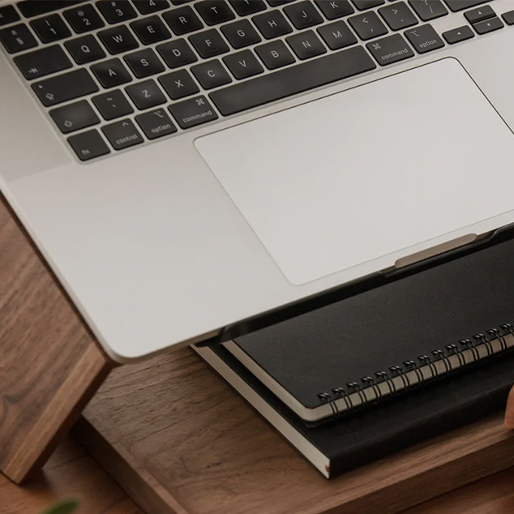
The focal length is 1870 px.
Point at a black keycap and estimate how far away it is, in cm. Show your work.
Position in the image: (293, 81)
Opposite edges: (213, 102), (370, 57)
Size in the image = √((370 - 213)² + (102 - 57)²) = 163 px
Actual size ≈ 9.1 cm
Distance = focal length · actual size / size in the image = 1870 · 9.1 / 163 = 104.4 cm
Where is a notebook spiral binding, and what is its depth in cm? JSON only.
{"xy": [432, 365], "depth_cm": 102.1}
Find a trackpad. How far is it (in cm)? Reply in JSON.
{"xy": [374, 169], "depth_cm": 102.3}
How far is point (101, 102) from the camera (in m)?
0.998
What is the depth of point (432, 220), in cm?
101.6
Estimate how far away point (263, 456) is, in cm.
100.9
